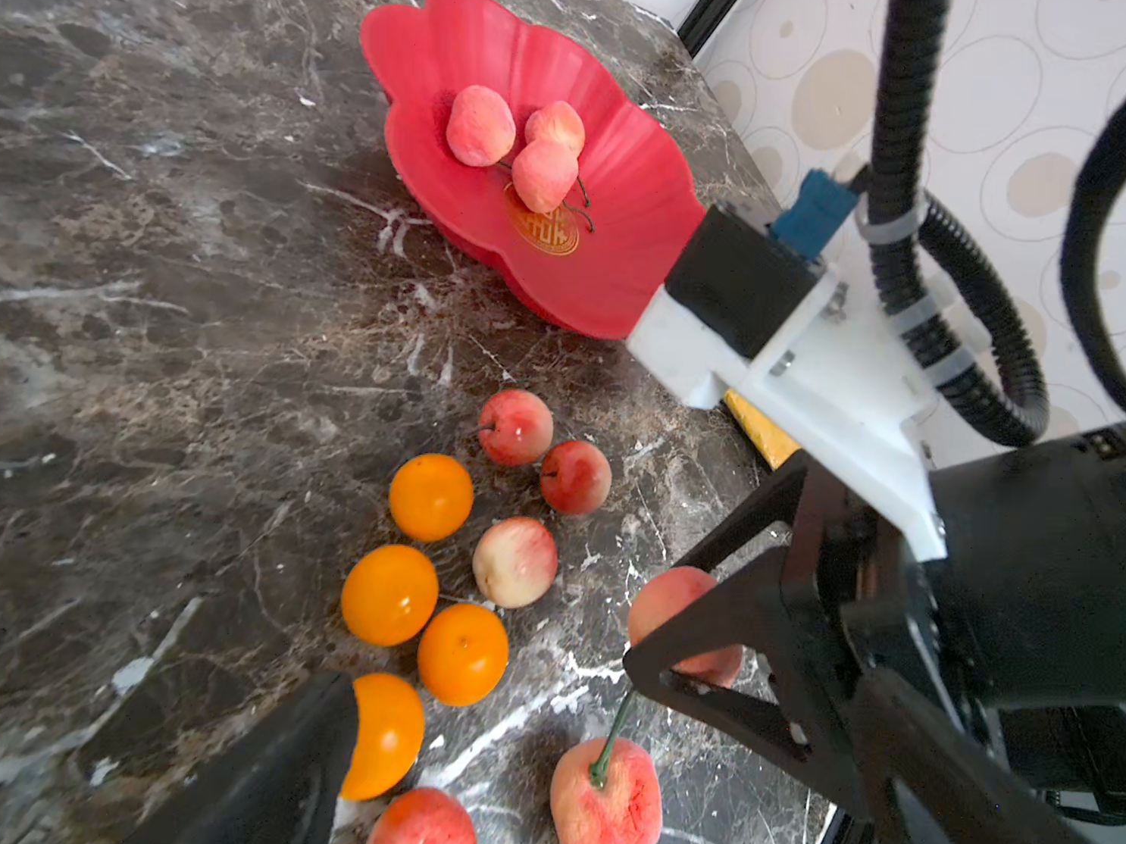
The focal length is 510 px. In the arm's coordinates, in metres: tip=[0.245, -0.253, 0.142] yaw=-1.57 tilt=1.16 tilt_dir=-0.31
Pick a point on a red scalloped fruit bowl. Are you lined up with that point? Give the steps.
Red scalloped fruit bowl: pixel (613, 214)
Spot straight below the gripper: (417, 729)
Gap right in the picture ≈ 0.089 m
Gap up in the picture ≈ 0.329 m
Picture right, in the arm's axes = (cos(yaw), sin(yaw)) = (cos(-1.57), sin(-1.57)) = (0.001, -1.000)
Picture up, in the arm's axes = (-sin(yaw), cos(yaw)) = (1.000, 0.001)
Move = gap right * picture right + gap up * picture up = 0.089 * (0.001, -1.000) + 0.329 * (1.000, 0.001) = (0.329, -0.089) m
New position = tip + move = (0.245, -0.253) + (0.329, -0.089) = (0.574, -0.342) m
Length of the move = sqrt(0.329^2 + (-0.089)^2) = 0.341 m
Lined up (within 0.02 m)? 0.341 >= 0.02, so no
